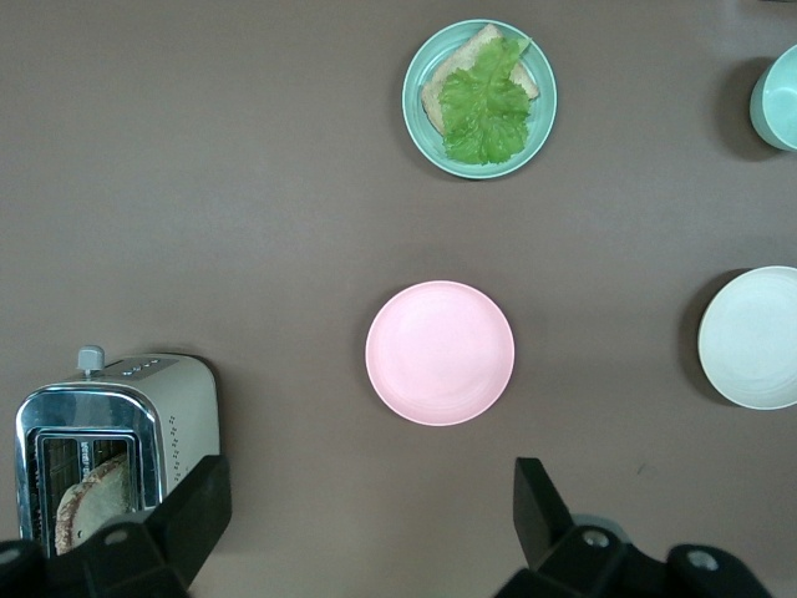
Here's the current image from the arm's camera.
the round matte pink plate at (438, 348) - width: 20.0 cm.
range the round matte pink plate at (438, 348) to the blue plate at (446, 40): 40.4 cm.
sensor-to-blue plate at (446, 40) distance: 61.9 cm.
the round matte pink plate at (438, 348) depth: 66.9 cm.
